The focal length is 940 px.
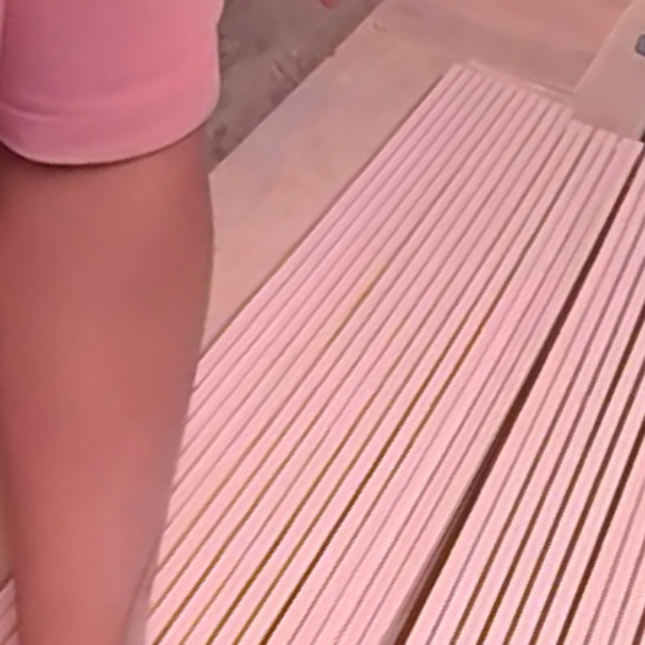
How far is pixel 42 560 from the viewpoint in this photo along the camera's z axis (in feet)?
1.137

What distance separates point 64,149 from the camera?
0.984ft

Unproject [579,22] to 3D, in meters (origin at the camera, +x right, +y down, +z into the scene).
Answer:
(0.233, -0.278, 0.880)

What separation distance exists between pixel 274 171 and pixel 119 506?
40.8cm

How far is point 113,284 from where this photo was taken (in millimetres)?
325

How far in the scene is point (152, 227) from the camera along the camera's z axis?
1.047ft

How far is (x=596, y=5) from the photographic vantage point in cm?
90.9

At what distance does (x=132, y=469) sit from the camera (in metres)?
0.342

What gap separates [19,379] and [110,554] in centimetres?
7.2

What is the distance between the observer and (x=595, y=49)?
85.3 centimetres

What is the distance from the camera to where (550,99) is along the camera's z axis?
76.1cm

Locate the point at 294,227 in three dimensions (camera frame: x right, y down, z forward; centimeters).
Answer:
(-2.2, -6.9, 67.1)

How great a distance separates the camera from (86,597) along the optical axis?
34.5cm

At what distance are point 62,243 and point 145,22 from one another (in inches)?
3.36

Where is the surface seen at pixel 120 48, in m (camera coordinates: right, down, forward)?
(-0.061, -0.083, 0.277)
